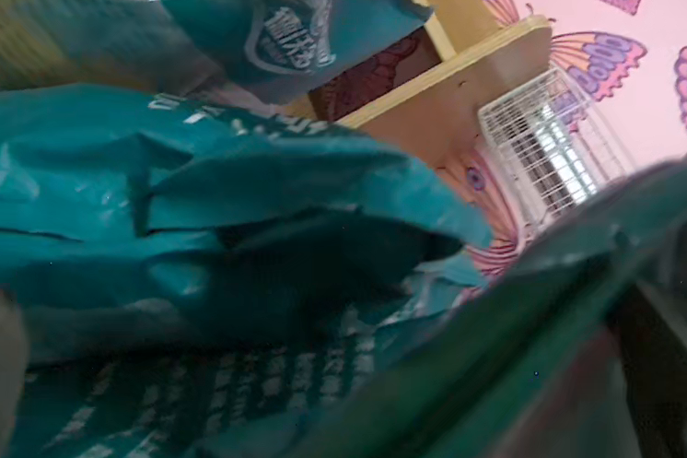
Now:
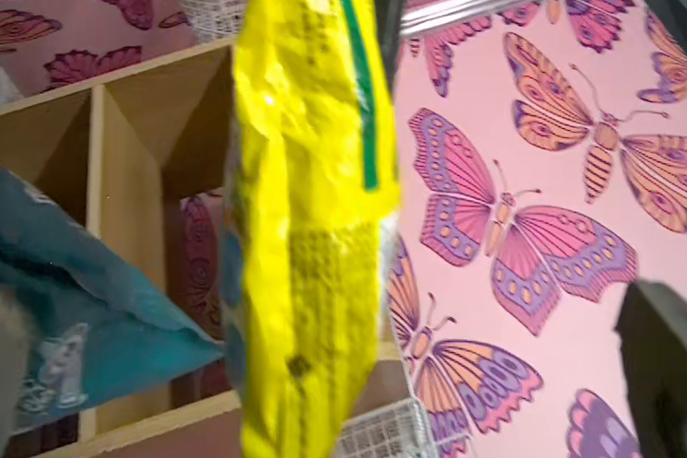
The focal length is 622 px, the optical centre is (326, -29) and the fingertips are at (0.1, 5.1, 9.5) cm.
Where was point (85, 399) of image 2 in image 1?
[334, 59]
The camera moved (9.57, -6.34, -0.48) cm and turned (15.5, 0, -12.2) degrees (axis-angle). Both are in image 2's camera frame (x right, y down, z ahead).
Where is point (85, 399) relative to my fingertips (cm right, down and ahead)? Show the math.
Match in image 1: (334, 59)
Lens distortion: small
Without the rotation = (334, 59) rotated by (-15.5, 0, 12.2) degrees = (295, 240)
Shift in x = 295 - 85 = 210 px
Pixels from centre = 295 - 326 = -31 px
Depth = (focal length · move right - pixels from centre · move ahead) / shift = (622 · 9.57 - (-31) · (-0.48)) / 210 = (5952.54 - 14.88) / 210 = 5937.66 / 210 = 28.3 cm
Right of the camera ≈ -11.0 cm
Down from the camera ≈ 18.2 cm
From the fingertips = (right, down, depth) - fingertips = (-11.0, 18.2, 28.3) - (0.1, 5.1, 9.5) = (-11.1, 13.1, 18.8) cm
Would the fingertips close on that exact spot? no
